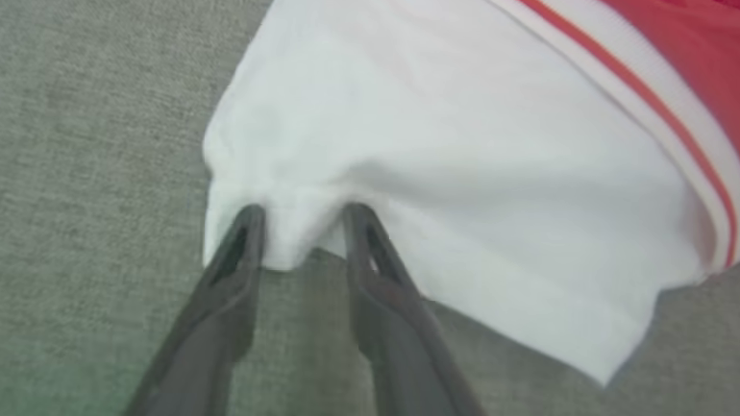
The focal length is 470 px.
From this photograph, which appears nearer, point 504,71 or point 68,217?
point 68,217

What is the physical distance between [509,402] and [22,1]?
0.15 m

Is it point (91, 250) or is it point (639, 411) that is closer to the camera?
point (91, 250)

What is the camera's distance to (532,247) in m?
0.13

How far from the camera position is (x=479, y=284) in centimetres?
12.7

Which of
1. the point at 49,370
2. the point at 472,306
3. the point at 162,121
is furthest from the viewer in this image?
the point at 472,306

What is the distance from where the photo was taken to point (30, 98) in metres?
0.09

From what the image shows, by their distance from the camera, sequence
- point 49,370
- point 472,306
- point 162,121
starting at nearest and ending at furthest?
1. point 49,370
2. point 162,121
3. point 472,306

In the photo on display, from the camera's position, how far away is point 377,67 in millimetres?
135

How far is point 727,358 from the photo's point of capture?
0.14m

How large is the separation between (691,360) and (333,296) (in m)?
0.10

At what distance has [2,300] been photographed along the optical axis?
0.08 metres

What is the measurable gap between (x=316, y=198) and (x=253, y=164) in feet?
0.06

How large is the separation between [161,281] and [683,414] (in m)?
0.13

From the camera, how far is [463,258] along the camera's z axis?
0.414 feet

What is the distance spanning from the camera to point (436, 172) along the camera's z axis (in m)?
0.12

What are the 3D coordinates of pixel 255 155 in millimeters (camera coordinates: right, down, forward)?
(-29, -13, 114)

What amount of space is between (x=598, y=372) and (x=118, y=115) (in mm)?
132

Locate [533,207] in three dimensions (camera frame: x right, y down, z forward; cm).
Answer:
(4.2, 0.0, 12.9)

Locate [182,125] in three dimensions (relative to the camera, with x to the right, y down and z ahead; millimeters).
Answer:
(-44, -19, 105)

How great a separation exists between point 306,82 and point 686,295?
12.2cm

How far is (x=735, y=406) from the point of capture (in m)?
0.14

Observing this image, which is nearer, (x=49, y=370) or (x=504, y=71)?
(x=49, y=370)
